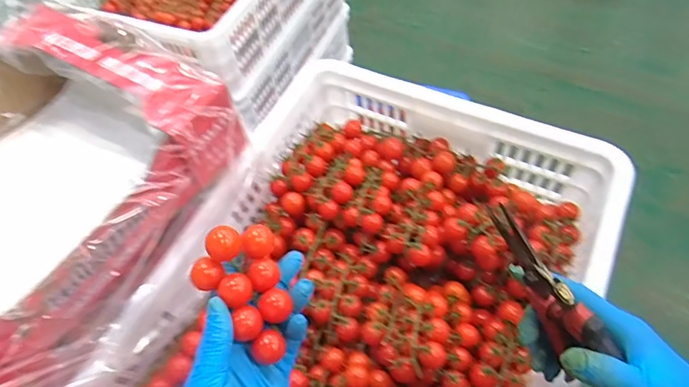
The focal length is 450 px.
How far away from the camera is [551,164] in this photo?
1.768 ft

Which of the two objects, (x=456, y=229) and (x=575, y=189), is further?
(x=575, y=189)

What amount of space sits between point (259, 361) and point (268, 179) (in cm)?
29.7

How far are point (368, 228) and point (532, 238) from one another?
18.4cm

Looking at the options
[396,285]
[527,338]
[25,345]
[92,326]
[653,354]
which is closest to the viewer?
[653,354]

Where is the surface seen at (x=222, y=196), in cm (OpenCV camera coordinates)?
(-14.0, 0.4, 51.8)

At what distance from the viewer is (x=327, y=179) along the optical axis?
578mm

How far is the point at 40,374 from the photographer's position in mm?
422

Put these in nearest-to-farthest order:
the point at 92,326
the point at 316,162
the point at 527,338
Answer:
the point at 527,338 < the point at 92,326 < the point at 316,162

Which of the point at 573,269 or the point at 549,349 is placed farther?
the point at 573,269

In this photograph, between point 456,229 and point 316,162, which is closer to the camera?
point 456,229

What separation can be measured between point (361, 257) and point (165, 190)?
0.780 ft

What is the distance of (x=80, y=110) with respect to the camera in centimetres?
59.3

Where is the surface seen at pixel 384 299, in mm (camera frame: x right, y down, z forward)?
(46, 121, 519)

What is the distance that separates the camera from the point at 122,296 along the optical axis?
46.6cm

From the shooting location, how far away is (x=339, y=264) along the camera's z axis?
1.792ft

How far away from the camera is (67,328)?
1.412ft

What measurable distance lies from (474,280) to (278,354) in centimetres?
28.1

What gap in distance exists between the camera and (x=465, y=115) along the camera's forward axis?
53.6 centimetres

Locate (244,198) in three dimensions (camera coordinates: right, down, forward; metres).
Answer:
(-0.122, 0.006, 0.551)

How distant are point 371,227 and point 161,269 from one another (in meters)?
0.237

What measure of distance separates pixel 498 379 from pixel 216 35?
727mm

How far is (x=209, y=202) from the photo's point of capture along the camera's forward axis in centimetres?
50.9
